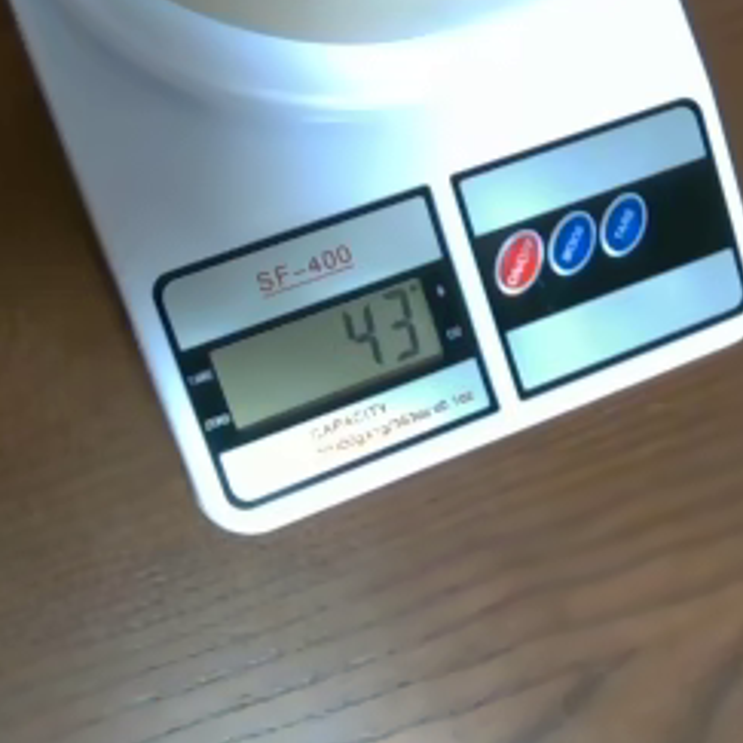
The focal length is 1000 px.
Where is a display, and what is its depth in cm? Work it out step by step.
Pixel: (359, 340)
Edge pixels: (224, 390), (428, 316)
Size in pixels = √((428 − 224)² + (390 − 316)²) = 217 px
Actual size ≈ 5.0 cm
Depth = focal length × actual size / size in pixels = 1000 × 5.0 / 217 = 23.0 cm
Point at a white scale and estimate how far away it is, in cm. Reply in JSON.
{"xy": [426, 227], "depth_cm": 22.9}
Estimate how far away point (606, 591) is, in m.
0.255
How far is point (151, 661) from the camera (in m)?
0.233
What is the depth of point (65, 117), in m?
0.212
